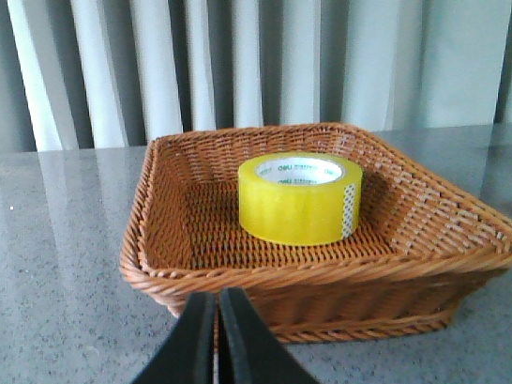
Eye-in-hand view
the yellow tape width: 10.4 cm.
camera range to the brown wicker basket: 34.4 cm.
